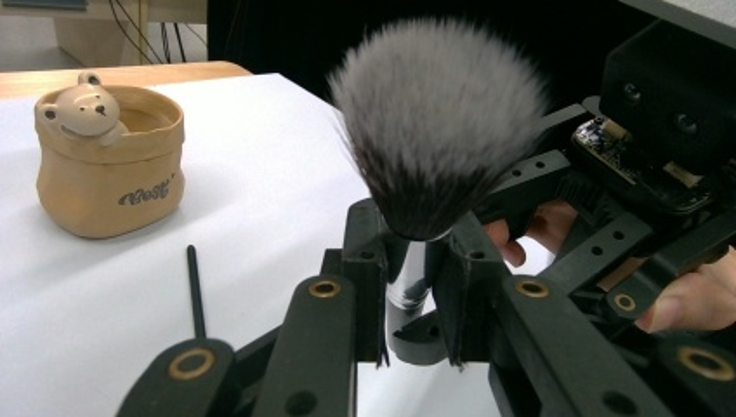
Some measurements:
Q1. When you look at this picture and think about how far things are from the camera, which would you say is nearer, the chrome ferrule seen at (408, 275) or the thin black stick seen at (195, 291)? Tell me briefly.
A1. The chrome ferrule is closer to the camera.

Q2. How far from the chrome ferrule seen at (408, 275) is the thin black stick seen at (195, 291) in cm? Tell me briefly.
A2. The distance is about 19.2 cm.

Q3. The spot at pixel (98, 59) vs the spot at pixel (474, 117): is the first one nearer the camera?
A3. no

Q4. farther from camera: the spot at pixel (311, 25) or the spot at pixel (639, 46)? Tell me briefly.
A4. The spot at pixel (311, 25) is the more distant one.

